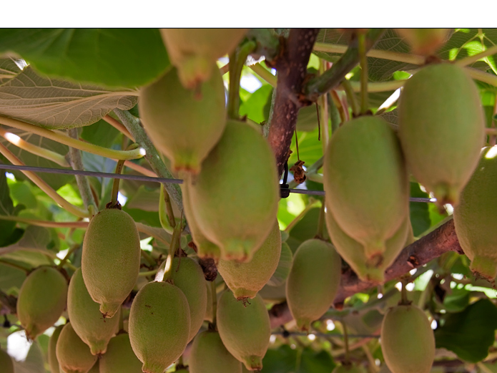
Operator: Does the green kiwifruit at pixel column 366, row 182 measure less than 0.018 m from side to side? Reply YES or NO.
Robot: NO
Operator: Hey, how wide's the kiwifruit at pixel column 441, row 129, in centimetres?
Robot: That'd be about 4.2 cm.
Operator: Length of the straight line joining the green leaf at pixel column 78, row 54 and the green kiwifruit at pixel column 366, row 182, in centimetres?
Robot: That's roughly 15.7 cm.
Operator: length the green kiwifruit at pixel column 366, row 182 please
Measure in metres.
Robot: Best guess, 0.068 m.
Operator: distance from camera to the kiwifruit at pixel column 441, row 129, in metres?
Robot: Roughly 0.416 m from the viewpoint.
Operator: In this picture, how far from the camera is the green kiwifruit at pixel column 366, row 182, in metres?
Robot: Looks like 0.412 m.
